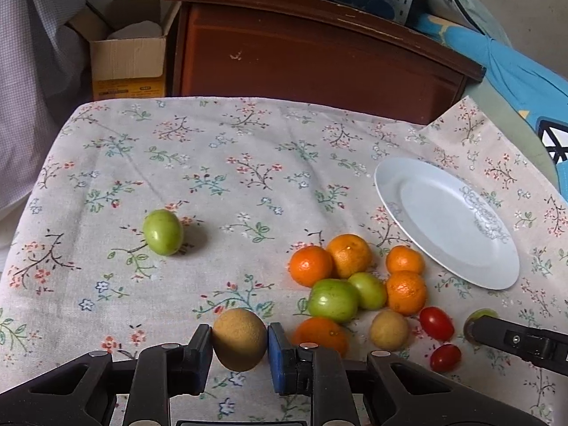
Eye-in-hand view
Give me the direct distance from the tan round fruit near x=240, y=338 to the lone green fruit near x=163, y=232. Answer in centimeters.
about 10.7 cm
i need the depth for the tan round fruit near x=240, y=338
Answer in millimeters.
about 138 mm
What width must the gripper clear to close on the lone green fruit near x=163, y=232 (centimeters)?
about 2.7 cm
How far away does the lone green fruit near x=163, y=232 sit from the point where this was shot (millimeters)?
about 217 mm
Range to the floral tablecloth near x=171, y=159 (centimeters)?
about 31.1 cm
